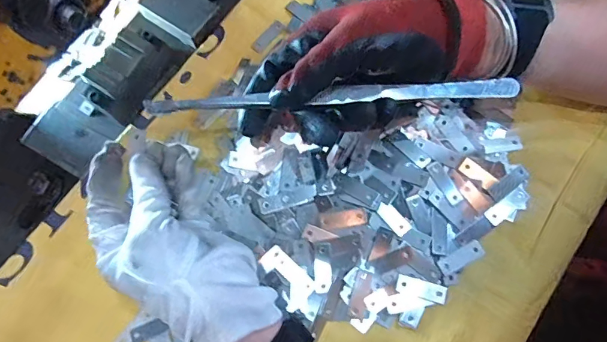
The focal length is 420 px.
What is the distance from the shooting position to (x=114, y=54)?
0.36m

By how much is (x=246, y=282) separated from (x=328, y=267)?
3.05 inches

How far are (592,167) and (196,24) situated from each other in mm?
349

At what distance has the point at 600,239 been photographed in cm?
41.2

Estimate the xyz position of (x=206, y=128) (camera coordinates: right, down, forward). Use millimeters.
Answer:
(-84, -36, 365)

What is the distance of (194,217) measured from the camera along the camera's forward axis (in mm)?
292

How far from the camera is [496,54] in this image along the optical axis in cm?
27.9

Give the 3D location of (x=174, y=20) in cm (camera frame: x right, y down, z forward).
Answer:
(-11.8, -13.7, 38.9)

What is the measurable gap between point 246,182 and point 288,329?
120 millimetres

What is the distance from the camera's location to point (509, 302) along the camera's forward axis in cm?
29.4

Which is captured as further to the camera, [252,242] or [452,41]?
[252,242]

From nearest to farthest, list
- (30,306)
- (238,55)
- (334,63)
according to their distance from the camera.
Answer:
(334,63)
(30,306)
(238,55)

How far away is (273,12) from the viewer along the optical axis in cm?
39.7

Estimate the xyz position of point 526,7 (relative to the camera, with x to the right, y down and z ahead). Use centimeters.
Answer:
(14.0, -10.3, 26.7)

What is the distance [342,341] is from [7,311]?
0.816 feet

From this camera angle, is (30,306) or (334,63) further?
(30,306)

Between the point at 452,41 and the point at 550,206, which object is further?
the point at 550,206

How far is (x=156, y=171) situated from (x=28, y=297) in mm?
151

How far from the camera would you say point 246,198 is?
0.33m

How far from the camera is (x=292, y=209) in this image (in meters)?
0.32

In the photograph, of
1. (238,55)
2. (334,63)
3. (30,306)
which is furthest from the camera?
(238,55)

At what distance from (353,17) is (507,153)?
168 millimetres

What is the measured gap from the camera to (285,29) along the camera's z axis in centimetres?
38.9
